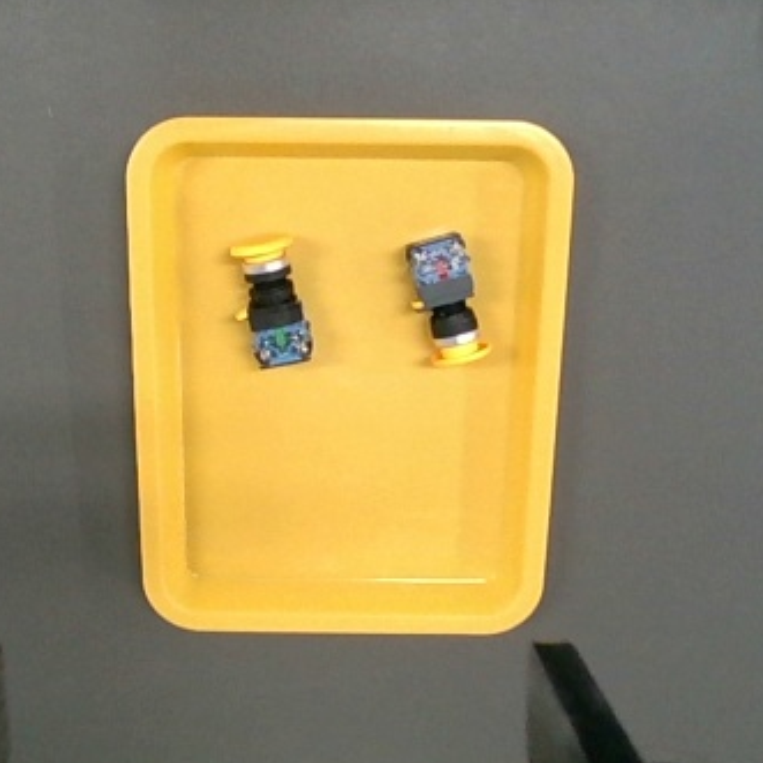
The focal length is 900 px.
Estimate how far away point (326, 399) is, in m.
0.589
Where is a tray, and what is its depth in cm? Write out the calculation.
Location: (349, 496)
Endpoints: (345, 633), (351, 121)
Size in the image = sqrt((351 - 345)**2 + (633 - 121)**2) = 512 px
Actual size ~ 33.5 cm
Distance from the camera = focal length * actual size / size in the image = 900 * 33.5 / 512 = 58.9 cm
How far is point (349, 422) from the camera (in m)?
0.593
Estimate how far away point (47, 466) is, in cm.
60.5
